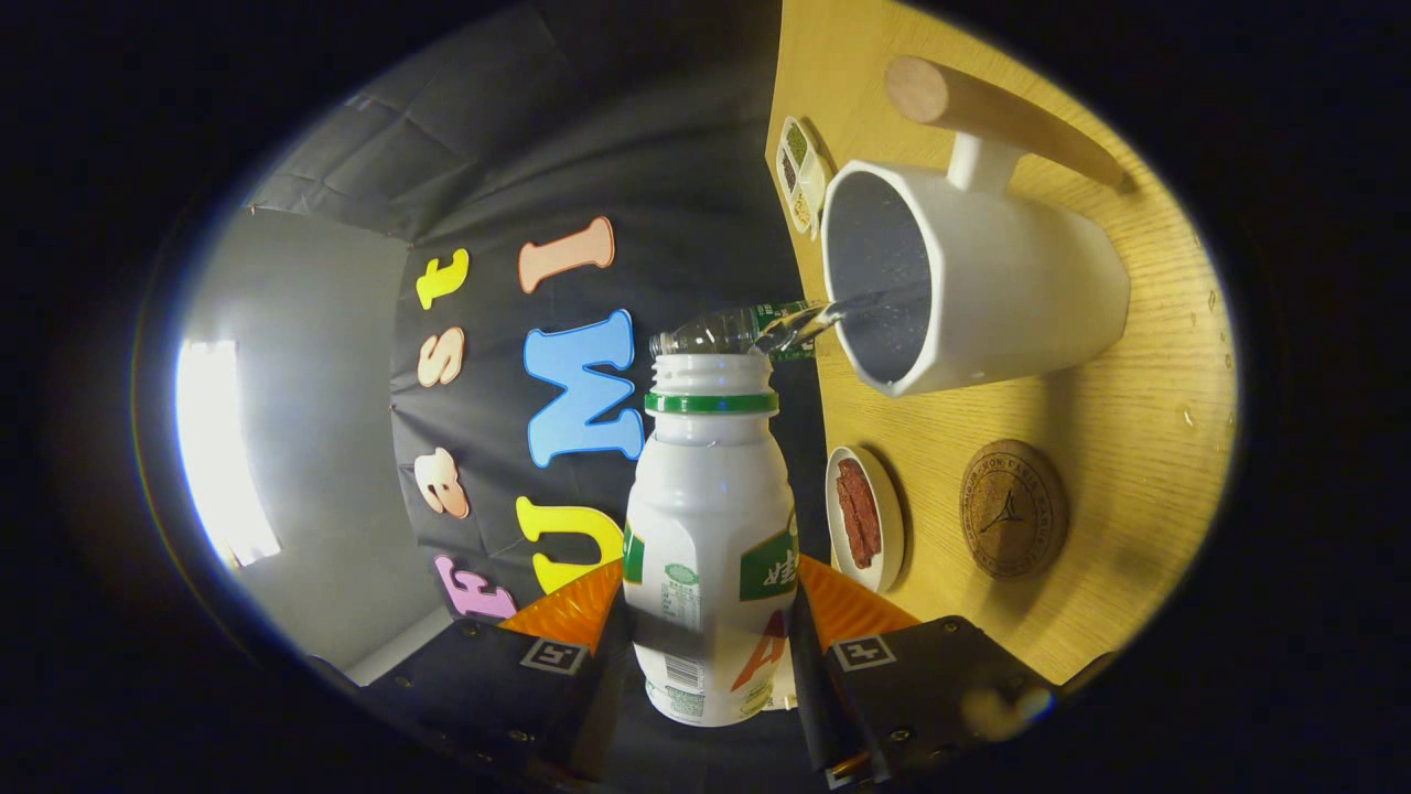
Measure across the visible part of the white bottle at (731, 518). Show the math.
Real size ≈ 5.1 cm
Edge pixels: (626, 518), (796, 518)
Size in the image = 796 - 626 = 170 px
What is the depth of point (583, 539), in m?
0.763
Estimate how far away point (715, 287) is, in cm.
70.8
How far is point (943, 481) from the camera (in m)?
0.233
